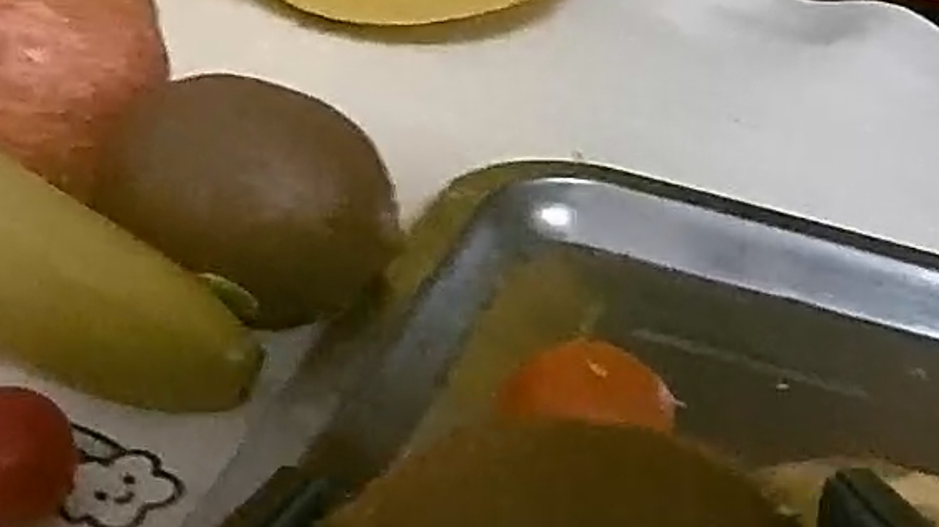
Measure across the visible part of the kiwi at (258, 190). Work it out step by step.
Real size ≈ 6.2 cm
Edge pixels: (137, 100), (376, 277)
Size in pixels = √((376 - 137)² + (277 - 100)²) = 297 px
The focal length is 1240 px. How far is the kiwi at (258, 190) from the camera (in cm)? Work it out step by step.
Depth = focal length × real size / size in pixels = 1240 × 6.2 / 297 = 25.9 cm
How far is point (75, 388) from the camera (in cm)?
23.0
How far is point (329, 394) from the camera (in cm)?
23.2
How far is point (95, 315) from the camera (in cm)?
21.4
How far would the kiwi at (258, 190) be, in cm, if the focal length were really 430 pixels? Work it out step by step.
Depth = focal length × real size / size in pixels = 430 × 6.2 / 297 = 9.0 cm
